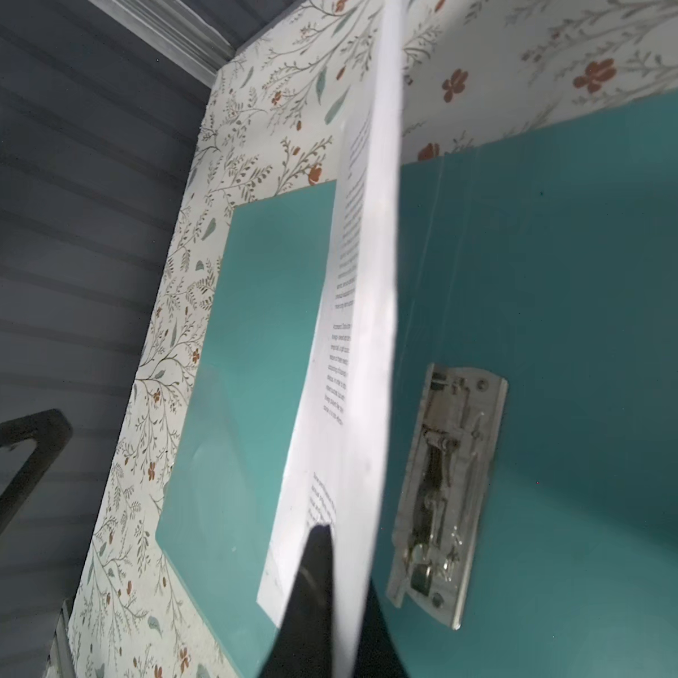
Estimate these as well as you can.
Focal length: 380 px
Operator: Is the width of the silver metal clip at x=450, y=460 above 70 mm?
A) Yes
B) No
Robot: B) No
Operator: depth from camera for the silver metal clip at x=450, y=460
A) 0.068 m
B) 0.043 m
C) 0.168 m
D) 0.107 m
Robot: C) 0.168 m
